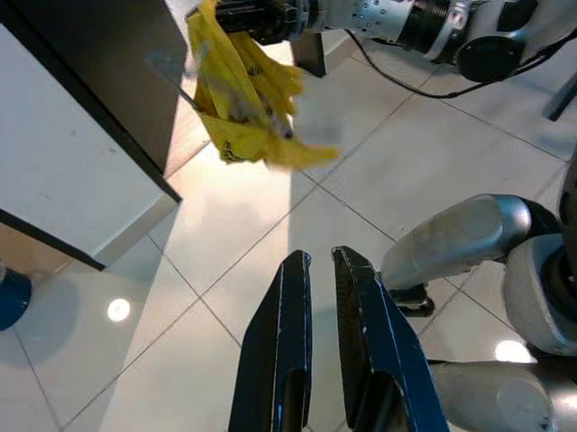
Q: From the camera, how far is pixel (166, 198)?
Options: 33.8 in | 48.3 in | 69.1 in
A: 48.3 in
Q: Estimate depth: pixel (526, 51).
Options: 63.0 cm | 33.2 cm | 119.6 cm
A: 33.2 cm
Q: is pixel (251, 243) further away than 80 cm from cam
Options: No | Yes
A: Yes
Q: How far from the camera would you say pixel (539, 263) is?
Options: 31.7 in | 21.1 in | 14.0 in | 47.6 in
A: 14.0 in
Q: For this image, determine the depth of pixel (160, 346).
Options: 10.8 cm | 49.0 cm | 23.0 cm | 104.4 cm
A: 104.4 cm
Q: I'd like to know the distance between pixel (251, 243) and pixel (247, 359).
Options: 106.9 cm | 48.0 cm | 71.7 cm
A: 106.9 cm
